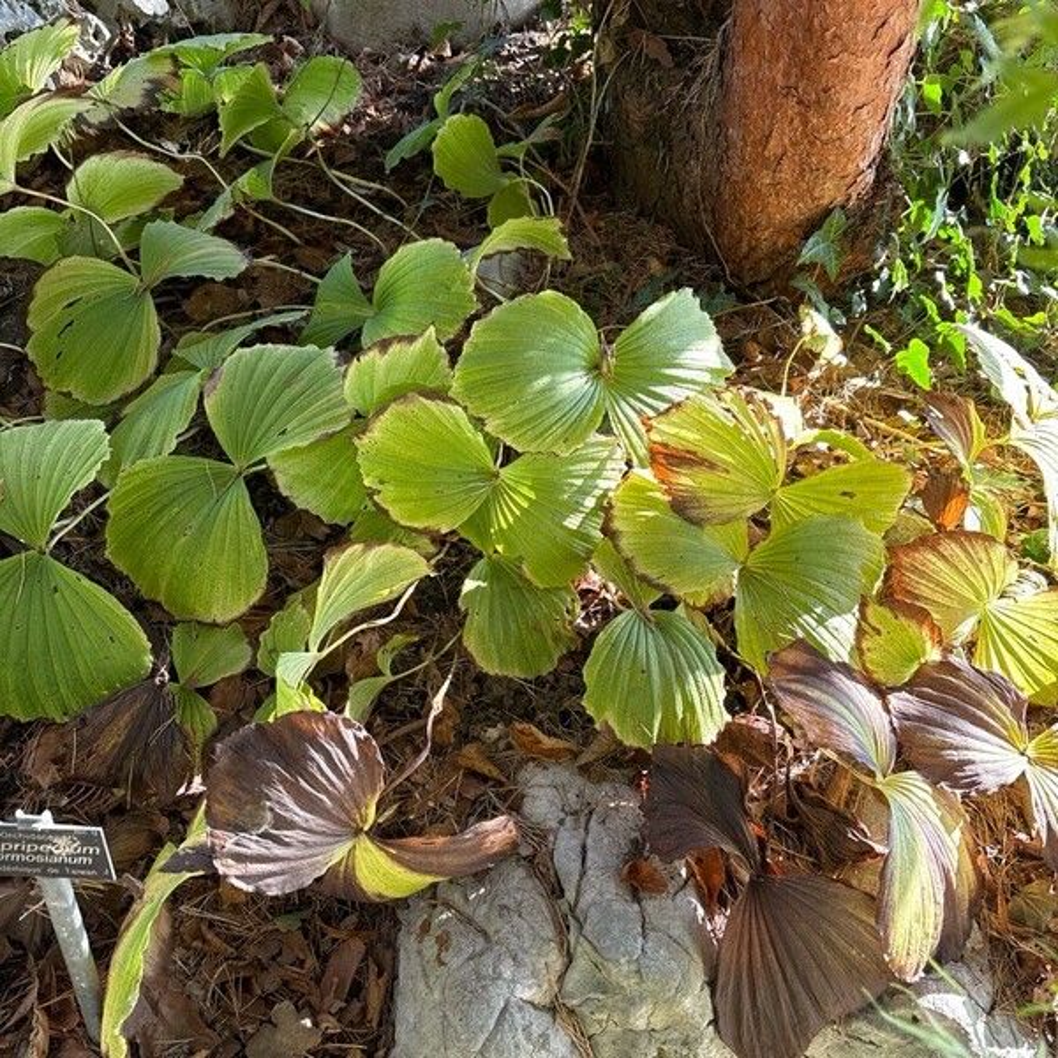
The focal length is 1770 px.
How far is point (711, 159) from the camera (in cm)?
157.5
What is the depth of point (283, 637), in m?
1.333
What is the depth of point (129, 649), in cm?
132.7
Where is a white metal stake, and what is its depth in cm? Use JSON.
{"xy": [69, 933], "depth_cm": 117.3}
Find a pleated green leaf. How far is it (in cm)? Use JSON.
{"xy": [187, 536], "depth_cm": 135.0}
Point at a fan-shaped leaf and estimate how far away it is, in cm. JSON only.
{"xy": [916, 871], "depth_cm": 116.2}
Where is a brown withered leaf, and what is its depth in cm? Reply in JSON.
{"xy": [290, 799], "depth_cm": 113.6}
